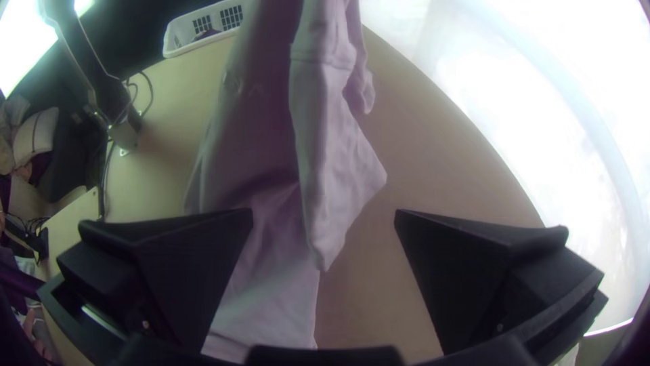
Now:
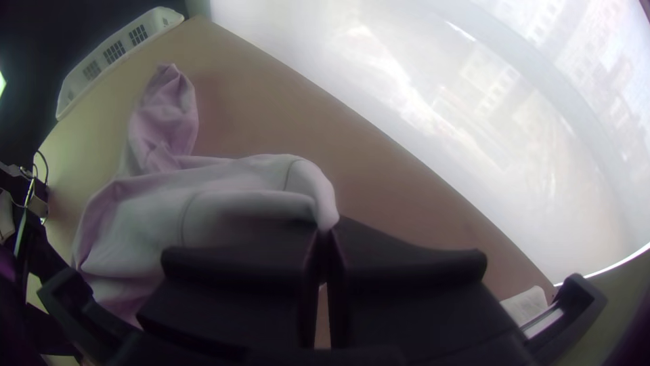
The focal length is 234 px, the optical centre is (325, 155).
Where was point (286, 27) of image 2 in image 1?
[417, 50]
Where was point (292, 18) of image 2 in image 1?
[426, 45]
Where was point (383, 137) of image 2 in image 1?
[509, 171]
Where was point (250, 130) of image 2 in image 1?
[423, 137]
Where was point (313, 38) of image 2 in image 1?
[442, 69]
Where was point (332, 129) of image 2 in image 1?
[480, 155]
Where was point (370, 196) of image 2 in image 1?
[501, 213]
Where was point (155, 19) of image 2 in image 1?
out of view
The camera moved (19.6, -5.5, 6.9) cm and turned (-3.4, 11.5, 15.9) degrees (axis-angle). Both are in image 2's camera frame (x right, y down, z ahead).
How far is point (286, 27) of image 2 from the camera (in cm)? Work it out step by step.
Same point in image 1: (417, 50)
Lens distortion: too large to triangulate
Depth ≈ 69.8 cm
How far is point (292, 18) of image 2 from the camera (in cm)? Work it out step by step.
Same point in image 1: (426, 45)
Lens distortion: too large to triangulate
Depth ≈ 65.5 cm
